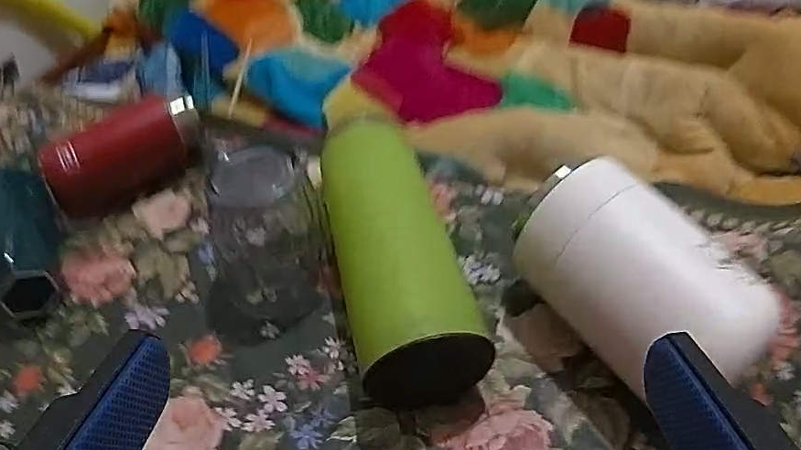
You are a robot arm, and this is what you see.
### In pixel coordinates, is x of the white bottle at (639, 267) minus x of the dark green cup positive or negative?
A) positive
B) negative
A

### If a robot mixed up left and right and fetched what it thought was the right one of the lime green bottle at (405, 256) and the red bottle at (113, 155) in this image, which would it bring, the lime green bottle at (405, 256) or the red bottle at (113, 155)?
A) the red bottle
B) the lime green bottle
A

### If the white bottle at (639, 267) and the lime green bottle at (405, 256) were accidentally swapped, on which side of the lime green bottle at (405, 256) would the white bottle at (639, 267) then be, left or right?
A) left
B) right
A

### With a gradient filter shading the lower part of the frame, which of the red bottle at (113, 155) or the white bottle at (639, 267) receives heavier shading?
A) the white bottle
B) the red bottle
A

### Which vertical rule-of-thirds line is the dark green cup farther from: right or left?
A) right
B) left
A

